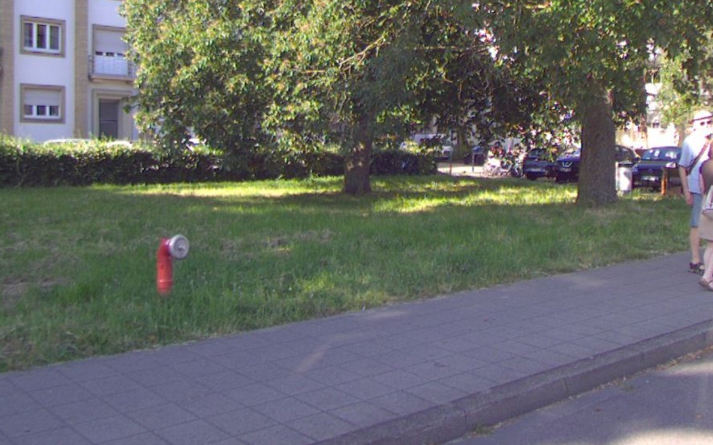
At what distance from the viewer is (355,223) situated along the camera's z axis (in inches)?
462

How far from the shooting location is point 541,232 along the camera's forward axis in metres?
10.9

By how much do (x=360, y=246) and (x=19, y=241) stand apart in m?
4.39

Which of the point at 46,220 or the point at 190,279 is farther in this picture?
the point at 46,220

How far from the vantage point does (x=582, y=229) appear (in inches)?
469

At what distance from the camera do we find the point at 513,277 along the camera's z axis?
8400 millimetres

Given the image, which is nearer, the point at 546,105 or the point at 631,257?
the point at 631,257

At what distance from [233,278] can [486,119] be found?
20490mm

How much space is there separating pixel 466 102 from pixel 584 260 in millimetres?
17289

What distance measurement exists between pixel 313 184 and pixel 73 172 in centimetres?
679

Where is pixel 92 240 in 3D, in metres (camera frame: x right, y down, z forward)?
(-3.34, 0.22, 10.07)

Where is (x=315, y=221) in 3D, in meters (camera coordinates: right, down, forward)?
(-0.63, -0.02, 12.16)

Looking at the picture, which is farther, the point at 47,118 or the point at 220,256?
the point at 47,118

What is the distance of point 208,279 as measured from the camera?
7388 mm

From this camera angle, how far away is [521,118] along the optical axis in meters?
27.2

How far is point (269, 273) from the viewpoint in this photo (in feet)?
26.1

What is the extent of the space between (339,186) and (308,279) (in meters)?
15.1

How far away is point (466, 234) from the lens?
1054 centimetres

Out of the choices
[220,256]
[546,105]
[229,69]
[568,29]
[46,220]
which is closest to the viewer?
[220,256]

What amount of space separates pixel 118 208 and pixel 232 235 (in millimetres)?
4710

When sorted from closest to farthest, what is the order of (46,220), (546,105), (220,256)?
(220,256)
(46,220)
(546,105)

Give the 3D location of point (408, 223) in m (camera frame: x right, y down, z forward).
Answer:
(0.80, 0.00, 12.58)

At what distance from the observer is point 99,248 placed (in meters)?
9.31
